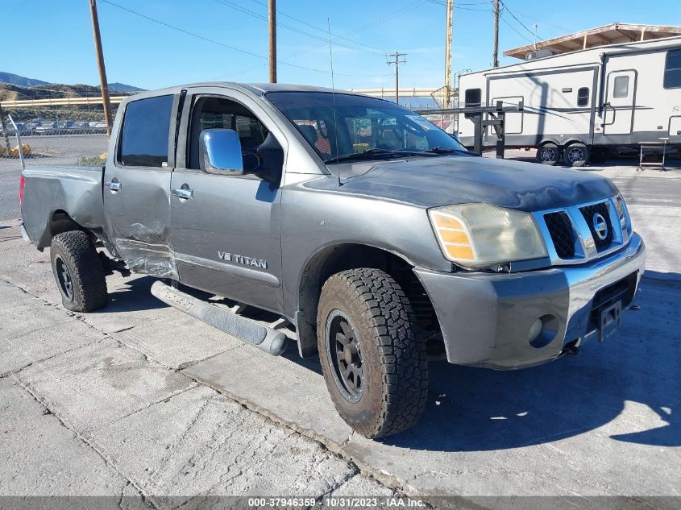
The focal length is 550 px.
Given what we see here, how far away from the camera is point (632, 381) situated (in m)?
3.41

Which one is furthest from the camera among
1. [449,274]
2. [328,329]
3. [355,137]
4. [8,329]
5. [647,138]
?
[647,138]

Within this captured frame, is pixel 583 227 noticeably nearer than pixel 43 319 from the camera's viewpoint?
Yes

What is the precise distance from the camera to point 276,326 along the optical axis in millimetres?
3514

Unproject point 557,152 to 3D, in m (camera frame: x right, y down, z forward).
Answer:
(6.87, -3.24, 17.34)

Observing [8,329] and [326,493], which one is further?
[8,329]

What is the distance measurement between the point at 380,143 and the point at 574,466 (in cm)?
218

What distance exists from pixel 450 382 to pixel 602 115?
1488cm

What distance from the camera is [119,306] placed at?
5367 mm

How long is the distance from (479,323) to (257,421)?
145 cm

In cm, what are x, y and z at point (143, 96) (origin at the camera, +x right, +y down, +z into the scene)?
(-161, -130, 449)

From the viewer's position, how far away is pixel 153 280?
20.7 ft

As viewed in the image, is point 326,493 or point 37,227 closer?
point 326,493

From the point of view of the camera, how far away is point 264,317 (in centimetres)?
395

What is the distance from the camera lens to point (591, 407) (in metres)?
3.14

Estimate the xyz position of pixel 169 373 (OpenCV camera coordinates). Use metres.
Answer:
(-1.18, 0.82, 3.78)

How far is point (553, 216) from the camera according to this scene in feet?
8.53

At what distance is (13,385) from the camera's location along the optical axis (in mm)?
3693

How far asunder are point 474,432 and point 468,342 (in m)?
0.78

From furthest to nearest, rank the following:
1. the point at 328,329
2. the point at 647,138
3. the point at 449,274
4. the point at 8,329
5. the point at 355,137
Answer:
1. the point at 647,138
2. the point at 8,329
3. the point at 355,137
4. the point at 328,329
5. the point at 449,274

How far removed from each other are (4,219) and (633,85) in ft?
51.7

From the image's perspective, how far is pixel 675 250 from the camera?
6293mm

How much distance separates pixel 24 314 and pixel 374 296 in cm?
411
